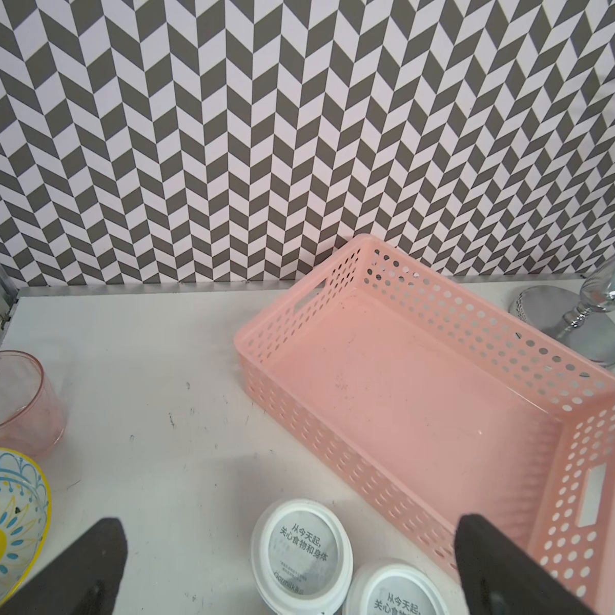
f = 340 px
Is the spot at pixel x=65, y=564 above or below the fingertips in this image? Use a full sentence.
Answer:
In the image, the spot at pixel x=65, y=564 is below the fingertips.
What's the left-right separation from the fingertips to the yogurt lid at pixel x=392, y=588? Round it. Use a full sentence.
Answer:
The side offset from the fingertips to the yogurt lid at pixel x=392, y=588 works out to 8 centimetres to the right.
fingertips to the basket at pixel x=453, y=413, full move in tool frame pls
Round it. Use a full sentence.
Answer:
You'd move 22 centimetres to the right, 18 centimetres down and 26 centimetres forward.
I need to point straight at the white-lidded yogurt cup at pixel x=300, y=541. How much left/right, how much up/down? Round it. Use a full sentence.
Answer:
The sideways and vertical offset from the gripper's axis to the white-lidded yogurt cup at pixel x=300, y=541 is 2 centimetres to the right and 15 centimetres down.
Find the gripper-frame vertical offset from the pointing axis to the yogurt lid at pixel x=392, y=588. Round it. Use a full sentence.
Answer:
The up/down move of the end effector in its own frame that lines it up with the yogurt lid at pixel x=392, y=588 is 16 centimetres down.
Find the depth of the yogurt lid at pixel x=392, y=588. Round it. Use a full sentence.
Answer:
The depth of the yogurt lid at pixel x=392, y=588 is 23 centimetres.
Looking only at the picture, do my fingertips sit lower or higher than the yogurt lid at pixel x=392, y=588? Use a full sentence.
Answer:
In the picture, the fingertips appear higher than the yogurt lid at pixel x=392, y=588.
